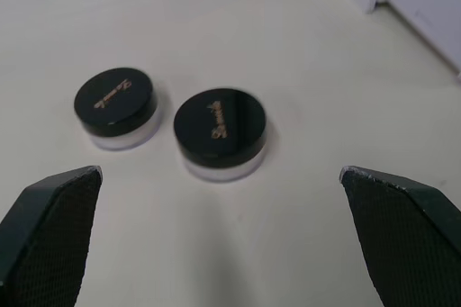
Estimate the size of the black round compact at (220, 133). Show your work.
Actual size ≈ 5.5 cm
Endpoints: (220, 88), (220, 181)
Size in the image = 181 − 88 = 93 px
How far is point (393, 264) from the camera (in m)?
0.076
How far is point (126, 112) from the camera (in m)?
0.211
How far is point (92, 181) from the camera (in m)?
0.093
